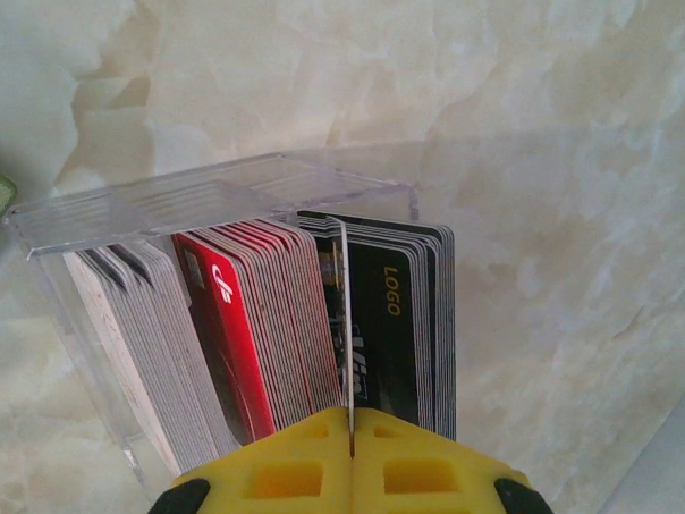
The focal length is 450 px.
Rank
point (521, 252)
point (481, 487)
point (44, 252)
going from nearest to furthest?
point (481, 487) < point (44, 252) < point (521, 252)

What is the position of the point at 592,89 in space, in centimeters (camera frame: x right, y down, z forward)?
(11.7, -7.8, 20.7)

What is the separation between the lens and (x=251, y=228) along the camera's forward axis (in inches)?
4.62

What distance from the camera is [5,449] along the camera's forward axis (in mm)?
174

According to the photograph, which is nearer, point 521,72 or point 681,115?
point 521,72

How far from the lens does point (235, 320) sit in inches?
4.57

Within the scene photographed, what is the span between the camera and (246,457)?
0.229ft

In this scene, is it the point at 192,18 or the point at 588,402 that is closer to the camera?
the point at 192,18

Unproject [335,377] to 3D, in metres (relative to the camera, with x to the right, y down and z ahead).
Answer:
(-0.002, 0.035, 0.130)

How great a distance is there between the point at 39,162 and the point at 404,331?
0.416 feet

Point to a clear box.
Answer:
(209, 197)

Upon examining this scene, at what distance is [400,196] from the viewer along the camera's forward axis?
19.2cm

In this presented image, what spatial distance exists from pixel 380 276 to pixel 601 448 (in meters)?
0.319

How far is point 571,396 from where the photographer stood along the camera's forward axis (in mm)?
294

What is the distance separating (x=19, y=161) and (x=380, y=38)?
12.9 cm

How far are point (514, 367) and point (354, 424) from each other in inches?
8.21

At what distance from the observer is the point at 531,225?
225 millimetres

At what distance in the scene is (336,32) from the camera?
0.523 feet
